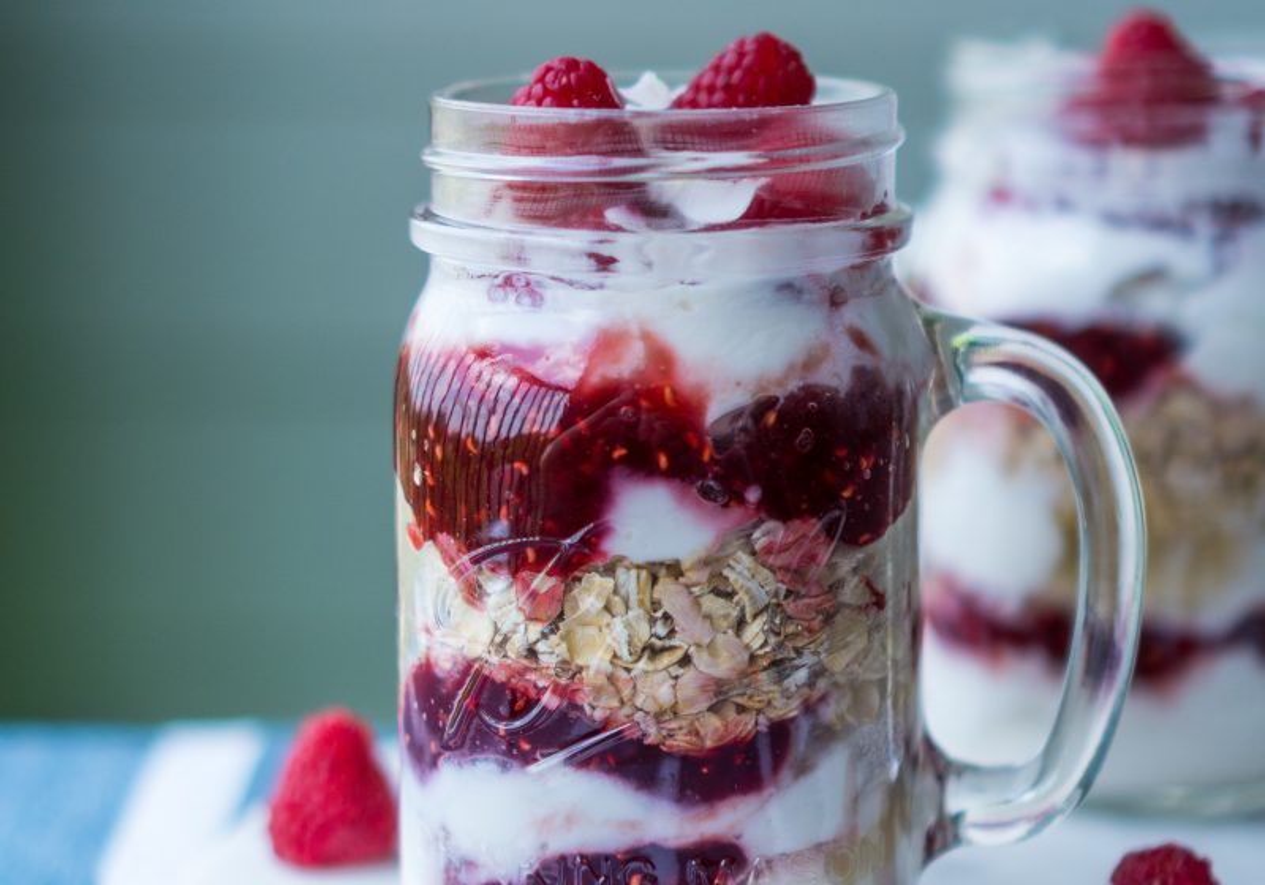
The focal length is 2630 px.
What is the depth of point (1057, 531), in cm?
44.6
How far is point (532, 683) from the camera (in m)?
0.367
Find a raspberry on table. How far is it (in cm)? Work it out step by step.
Position in the image: (332, 797)
Edges: (331, 865), (334, 710)
Span in the image = √((334 - 331)² + (865 - 710)²) = 155 px
Actual span ≈ 2.6 cm
Depth = focal length · actual span / span in the image = 2630 · 2.6 / 155 = 44.1 cm
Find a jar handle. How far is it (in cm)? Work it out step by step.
Position in the image: (1099, 577)
Edges: (1042, 828), (1052, 345)
Span in the image = √((1052 - 1042)² + (828 - 345)²) = 483 px
Actual span ≈ 7.3 cm
Depth = focal length · actual span / span in the image = 2630 · 7.3 / 483 = 39.7 cm
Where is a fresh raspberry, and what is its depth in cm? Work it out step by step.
Position in the image: (571, 143)
Edges: (570, 57), (571, 228)
Span in the image = √((571 - 570)² + (228 - 57)²) = 171 px
Actual span ≈ 2.4 cm
Depth = focal length · actual span / span in the image = 2630 · 2.4 / 171 = 36.9 cm
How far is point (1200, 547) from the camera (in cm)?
43.6
